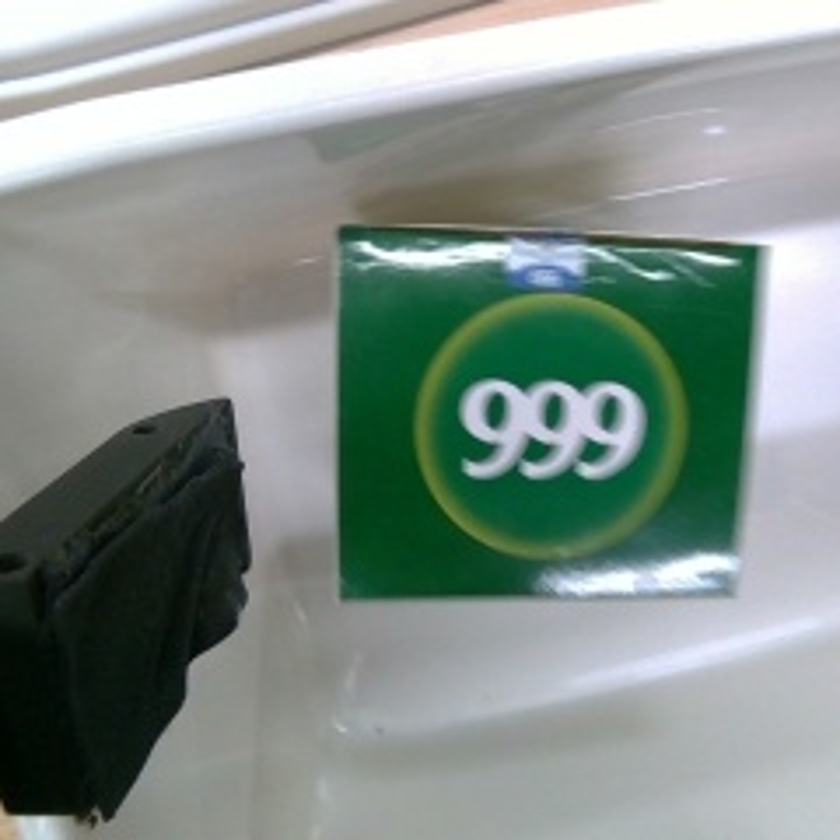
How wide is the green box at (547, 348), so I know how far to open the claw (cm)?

approximately 8.6 centimetres

